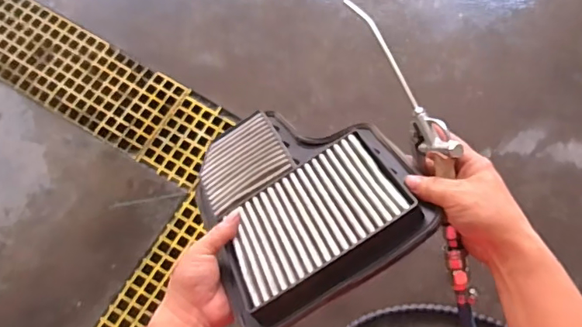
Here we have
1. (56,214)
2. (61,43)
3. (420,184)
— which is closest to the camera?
(420,184)

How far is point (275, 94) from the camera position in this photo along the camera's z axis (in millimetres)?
1724

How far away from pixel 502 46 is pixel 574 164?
18.33 inches

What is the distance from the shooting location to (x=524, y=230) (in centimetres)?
44.1

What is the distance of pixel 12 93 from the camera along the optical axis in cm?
179.4

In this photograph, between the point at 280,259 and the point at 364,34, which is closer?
the point at 280,259

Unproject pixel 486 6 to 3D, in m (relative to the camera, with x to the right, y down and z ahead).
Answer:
(0.684, -0.549, 1.785)

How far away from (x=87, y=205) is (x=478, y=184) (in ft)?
4.591

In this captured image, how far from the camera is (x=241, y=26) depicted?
5.989 ft

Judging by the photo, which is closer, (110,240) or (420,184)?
(420,184)

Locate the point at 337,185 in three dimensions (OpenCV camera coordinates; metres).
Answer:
(0.050, 0.024, 0.554)

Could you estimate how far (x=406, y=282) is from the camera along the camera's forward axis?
5.000 feet

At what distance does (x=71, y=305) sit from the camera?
1531 mm

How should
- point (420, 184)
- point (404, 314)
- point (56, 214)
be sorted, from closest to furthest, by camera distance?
point (420, 184) < point (404, 314) < point (56, 214)

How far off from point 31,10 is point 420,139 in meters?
1.823

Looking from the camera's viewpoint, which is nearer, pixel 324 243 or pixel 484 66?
pixel 324 243

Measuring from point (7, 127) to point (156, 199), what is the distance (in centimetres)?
56.2

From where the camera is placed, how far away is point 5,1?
1985mm

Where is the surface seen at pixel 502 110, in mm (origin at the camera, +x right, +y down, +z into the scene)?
(698, -175, 1671)

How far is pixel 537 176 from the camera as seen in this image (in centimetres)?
158.3

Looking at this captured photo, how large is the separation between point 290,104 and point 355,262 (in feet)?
4.077

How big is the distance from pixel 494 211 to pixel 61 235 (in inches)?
56.82

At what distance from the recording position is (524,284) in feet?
1.419
